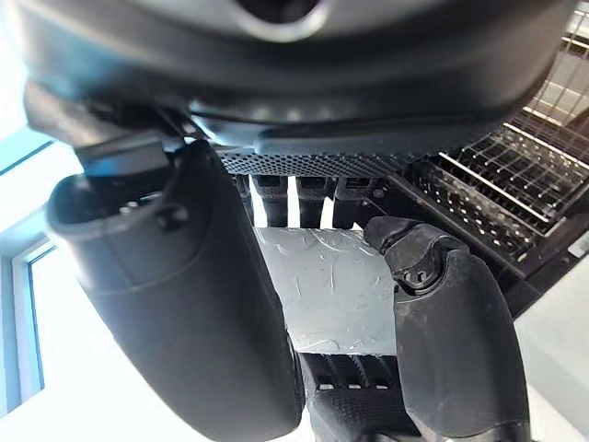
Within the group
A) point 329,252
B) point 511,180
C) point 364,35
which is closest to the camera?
point 364,35

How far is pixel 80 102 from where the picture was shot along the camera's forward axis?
0.046 metres

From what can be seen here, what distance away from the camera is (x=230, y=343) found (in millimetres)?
60

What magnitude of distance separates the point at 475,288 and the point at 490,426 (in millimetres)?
42

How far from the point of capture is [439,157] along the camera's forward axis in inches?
19.23

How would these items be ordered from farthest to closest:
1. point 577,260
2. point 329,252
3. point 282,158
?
point 577,260
point 329,252
point 282,158

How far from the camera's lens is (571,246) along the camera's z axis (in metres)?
0.346

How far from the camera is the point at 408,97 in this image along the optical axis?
4.9 cm

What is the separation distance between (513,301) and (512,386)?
1.020ft

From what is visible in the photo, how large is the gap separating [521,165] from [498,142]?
57 millimetres

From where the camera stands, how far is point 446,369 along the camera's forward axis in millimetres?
88

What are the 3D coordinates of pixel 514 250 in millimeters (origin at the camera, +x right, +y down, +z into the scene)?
(296, 28, 370)

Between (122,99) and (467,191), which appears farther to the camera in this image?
(467,191)

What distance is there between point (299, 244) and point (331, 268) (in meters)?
0.018

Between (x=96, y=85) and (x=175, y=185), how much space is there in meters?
0.019

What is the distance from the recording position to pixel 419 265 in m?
0.093

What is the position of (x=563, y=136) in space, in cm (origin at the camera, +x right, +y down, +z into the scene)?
(41.7, -14.3, 42.3)

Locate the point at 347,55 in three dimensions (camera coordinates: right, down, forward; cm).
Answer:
(0.8, -2.6, 4.2)

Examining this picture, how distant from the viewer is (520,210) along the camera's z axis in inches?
15.83

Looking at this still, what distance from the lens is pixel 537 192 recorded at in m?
0.404

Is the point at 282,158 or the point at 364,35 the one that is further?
the point at 282,158

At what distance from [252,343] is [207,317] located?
0.54 inches
